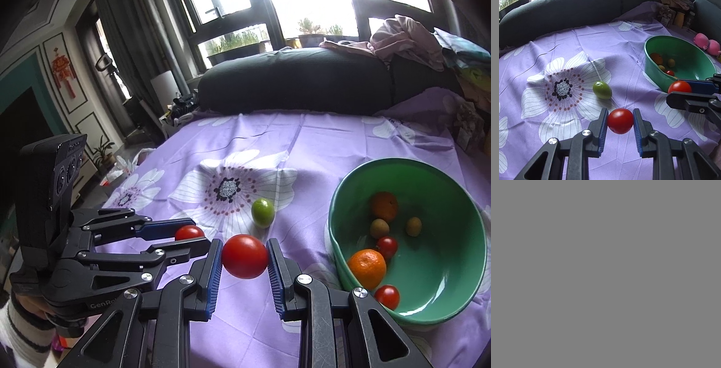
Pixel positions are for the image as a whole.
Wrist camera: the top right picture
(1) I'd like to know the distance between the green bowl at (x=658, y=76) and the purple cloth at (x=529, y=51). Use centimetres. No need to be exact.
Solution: about 46cm
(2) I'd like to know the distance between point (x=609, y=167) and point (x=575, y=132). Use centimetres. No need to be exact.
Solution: about 9cm
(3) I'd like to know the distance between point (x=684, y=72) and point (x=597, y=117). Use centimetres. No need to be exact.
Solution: about 27cm
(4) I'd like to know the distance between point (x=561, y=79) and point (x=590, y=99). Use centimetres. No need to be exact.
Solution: about 8cm
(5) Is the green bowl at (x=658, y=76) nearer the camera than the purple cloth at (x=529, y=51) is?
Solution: yes
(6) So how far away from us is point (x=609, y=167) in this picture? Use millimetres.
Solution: about 148mm
